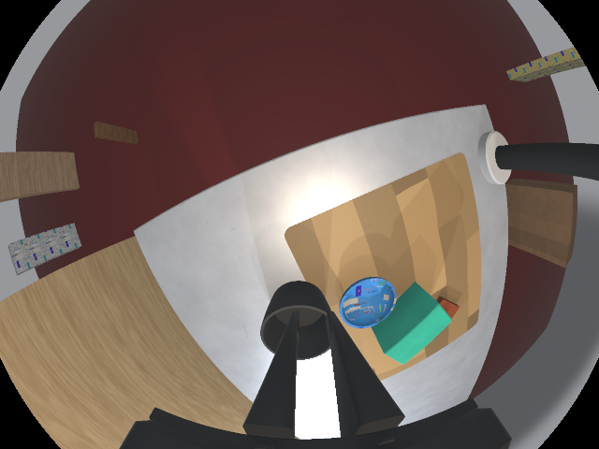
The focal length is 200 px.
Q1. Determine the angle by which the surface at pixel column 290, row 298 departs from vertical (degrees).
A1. 4°

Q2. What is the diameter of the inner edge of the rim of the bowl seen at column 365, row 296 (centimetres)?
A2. 7.3 centimeters

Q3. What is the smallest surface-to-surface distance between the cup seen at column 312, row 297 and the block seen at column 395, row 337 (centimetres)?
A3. 7.5 centimeters

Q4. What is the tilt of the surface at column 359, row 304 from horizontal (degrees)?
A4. 0°

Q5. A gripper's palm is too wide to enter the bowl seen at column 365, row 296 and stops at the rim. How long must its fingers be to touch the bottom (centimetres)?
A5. 1.8 centimeters

